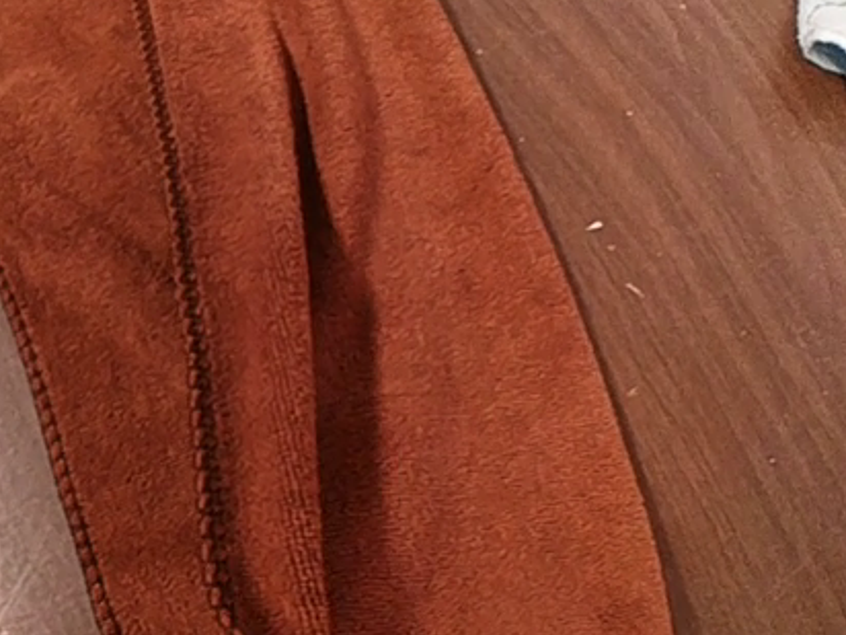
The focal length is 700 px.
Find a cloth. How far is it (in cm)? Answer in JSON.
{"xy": [345, 477], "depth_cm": 18.0}
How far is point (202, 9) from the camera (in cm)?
21.0
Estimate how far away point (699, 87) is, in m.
0.222
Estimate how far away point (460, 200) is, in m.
0.200
